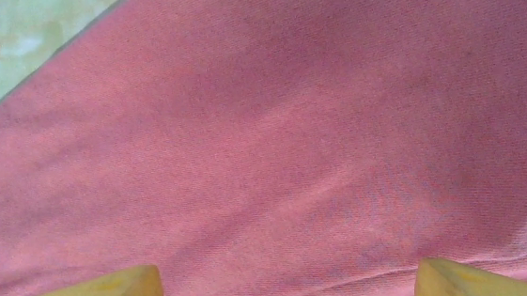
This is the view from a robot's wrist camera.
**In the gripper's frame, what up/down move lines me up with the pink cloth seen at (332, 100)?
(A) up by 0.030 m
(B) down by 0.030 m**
A

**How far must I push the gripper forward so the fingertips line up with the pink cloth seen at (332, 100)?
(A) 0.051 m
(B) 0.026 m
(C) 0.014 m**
A

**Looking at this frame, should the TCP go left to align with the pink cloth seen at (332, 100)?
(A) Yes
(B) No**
B

